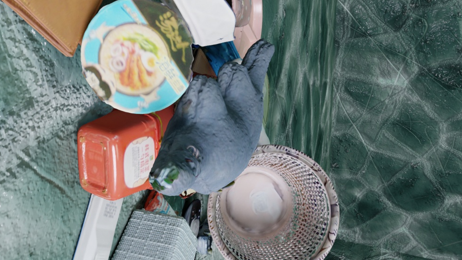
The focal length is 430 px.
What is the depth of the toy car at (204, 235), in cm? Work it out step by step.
Edge pixels: (205, 219), (205, 255)
Real size: about 6.7 cm
Size in pixels = 255 - 219 = 36 px
Distance from the camera = focal length * real size / size in pixels = 430 * 6.7 / 36 = 80.0 cm
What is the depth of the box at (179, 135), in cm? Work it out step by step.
Edge pixels: (211, 77), (166, 195)
Real size: about 18.0 cm
Size in pixels = sqrt((211 - 166)^2 + (195 - 77)^2) = 126 px
Distance from the camera = focal length * real size / size in pixels = 430 * 18.0 / 126 = 61.4 cm
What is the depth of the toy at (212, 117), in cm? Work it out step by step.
Edge pixels: (261, 39), (193, 190)
Real size: about 19.1 cm
Size in pixels = sqrt((261 - 193)^2 + (190 - 39)^2) = 166 px
Distance from the camera = focal length * real size / size in pixels = 430 * 19.1 / 166 = 49.5 cm
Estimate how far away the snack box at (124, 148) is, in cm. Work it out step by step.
Edge pixels: (77, 142), (161, 142)
Real size: about 9.3 cm
Size in pixels = 161 - 77 = 84 px
Distance from the camera = focal length * real size / size in pixels = 430 * 9.3 / 84 = 47.6 cm
